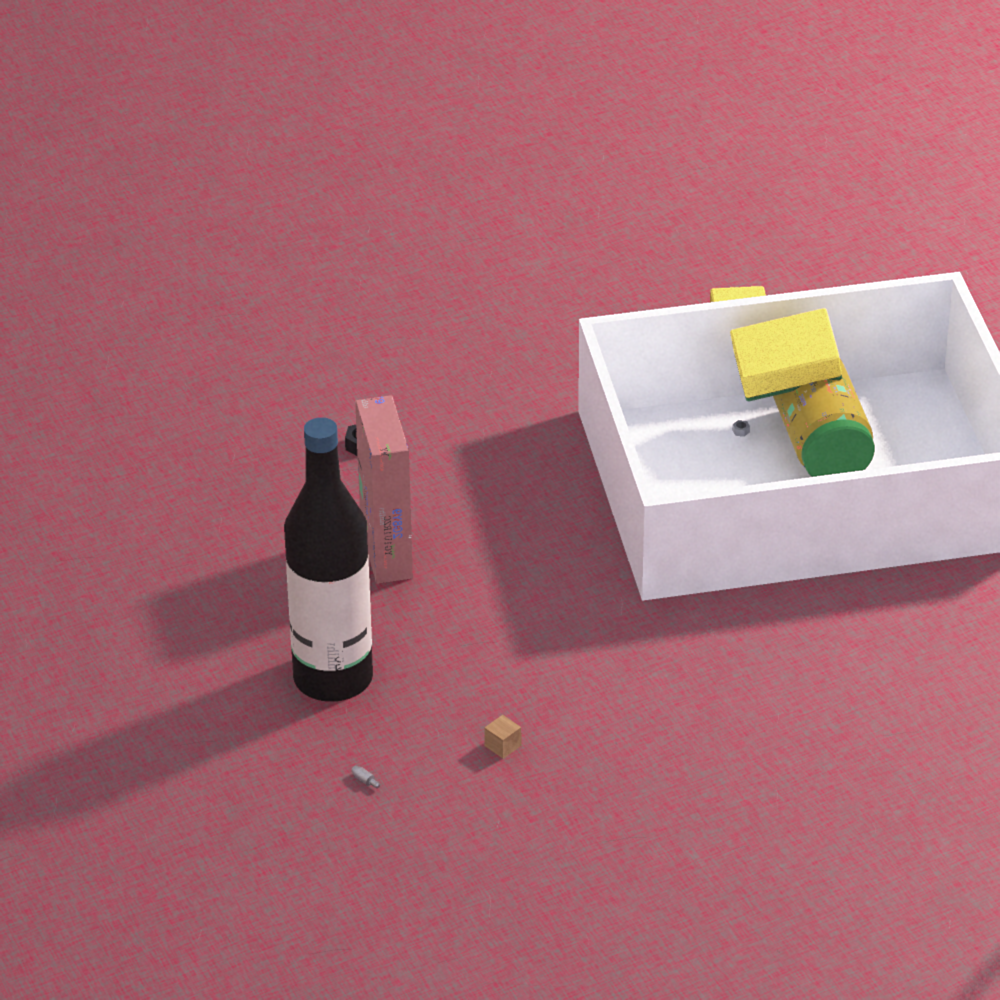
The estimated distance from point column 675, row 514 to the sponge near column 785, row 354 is twenty-seven centimetres.
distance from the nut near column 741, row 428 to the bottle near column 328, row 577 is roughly fifty-eight centimetres
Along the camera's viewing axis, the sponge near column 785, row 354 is three hundred fifty-seven centimetres out.
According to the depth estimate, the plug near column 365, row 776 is three hundred twenty-five centimetres from the camera.
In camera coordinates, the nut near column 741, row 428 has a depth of three hundred sixty-three centimetres.
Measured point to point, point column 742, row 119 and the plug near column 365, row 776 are one hundred fifteen centimetres apart.
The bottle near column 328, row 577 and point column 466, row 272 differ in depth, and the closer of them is the bottle near column 328, row 577.
